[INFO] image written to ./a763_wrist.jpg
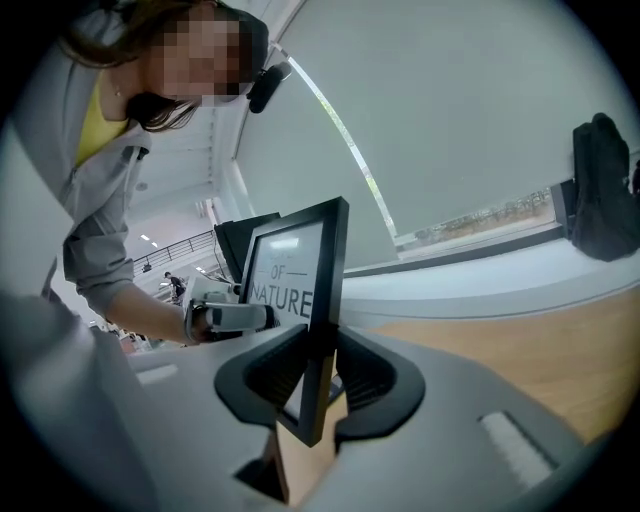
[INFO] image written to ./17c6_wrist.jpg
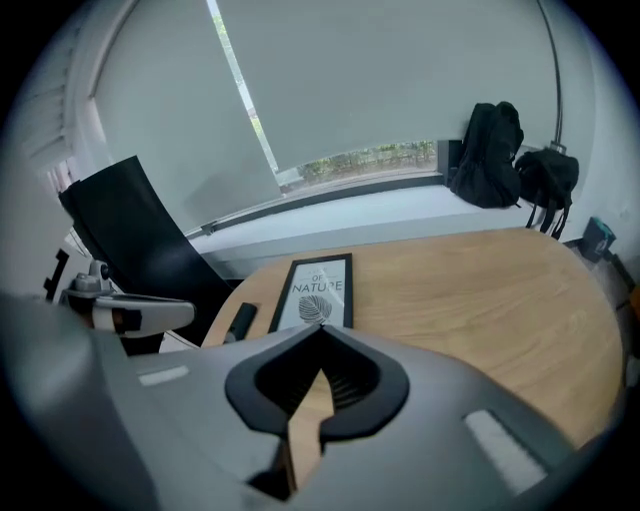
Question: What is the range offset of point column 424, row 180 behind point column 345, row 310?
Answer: roughly 409 millimetres

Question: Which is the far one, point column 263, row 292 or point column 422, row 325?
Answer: point column 263, row 292

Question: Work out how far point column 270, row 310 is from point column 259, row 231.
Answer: roughly 580 millimetres

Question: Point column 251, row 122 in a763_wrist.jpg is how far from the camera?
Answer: roughly 1278 millimetres

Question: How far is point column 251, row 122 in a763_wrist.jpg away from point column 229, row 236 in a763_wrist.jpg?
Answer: roughly 1528 millimetres

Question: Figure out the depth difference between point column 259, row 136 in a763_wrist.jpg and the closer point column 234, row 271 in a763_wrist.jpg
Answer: roughly 582 millimetres

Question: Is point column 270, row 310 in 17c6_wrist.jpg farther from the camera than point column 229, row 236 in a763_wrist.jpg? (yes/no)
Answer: no

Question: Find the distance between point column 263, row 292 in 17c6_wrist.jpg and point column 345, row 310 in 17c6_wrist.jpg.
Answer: roughly 207 millimetres

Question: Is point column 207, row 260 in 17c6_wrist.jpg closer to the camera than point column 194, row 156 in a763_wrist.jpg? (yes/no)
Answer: yes

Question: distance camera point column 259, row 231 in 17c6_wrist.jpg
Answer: roughly 785 millimetres

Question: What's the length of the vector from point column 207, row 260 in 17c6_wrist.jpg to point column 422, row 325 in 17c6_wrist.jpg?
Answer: roughly 1163 millimetres

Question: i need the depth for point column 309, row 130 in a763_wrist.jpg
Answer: roughly 842 millimetres

